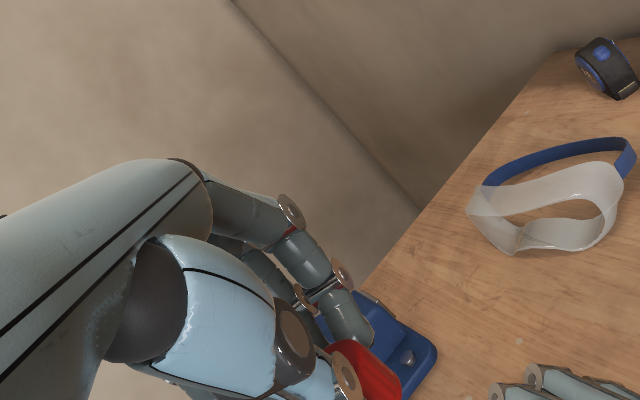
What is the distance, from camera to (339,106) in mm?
1684

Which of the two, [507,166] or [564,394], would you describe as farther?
[507,166]

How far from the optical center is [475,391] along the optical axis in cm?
49.1

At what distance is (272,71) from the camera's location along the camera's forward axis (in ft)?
5.54

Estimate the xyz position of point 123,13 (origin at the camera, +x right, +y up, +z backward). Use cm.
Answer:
(-55.5, 52.6, -149.9)

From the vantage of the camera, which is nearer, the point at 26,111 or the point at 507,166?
the point at 507,166

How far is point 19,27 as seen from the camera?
4.611 feet

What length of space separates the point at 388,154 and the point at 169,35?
76.1cm

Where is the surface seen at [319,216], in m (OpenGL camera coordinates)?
(-0.002, -0.056, -1.812)

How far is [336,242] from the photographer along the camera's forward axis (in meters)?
1.85

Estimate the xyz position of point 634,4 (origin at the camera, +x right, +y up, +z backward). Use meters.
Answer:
(0.399, 0.248, -0.674)

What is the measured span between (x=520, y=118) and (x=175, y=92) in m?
1.11

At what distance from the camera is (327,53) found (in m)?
1.43

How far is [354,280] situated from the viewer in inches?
74.62

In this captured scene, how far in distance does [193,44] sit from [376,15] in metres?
0.69

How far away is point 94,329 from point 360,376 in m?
0.12

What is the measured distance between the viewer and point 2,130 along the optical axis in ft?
4.65

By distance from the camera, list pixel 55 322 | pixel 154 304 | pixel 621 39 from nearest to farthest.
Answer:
pixel 55 322, pixel 154 304, pixel 621 39

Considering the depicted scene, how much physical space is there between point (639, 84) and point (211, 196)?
2.082 ft

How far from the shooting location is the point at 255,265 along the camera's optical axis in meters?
0.22

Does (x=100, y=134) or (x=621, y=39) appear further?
(x=100, y=134)

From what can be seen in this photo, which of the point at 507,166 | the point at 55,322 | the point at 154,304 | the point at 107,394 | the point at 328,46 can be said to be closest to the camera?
the point at 55,322

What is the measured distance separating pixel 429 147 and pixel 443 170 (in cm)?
9.9
